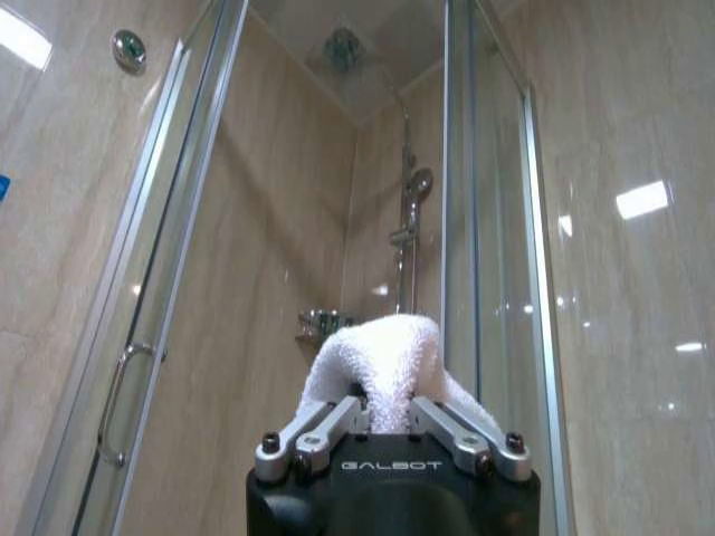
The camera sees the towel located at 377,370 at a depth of 19.4 cm.
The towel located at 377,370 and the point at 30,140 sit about 122.1 cm from each other.
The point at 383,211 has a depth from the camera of 162.9 cm.
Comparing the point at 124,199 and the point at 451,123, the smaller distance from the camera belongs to the point at 451,123.
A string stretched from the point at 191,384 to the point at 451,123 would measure 95.9 cm.
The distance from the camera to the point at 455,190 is 79.7 cm.
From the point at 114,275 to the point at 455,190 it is 93.1 cm.
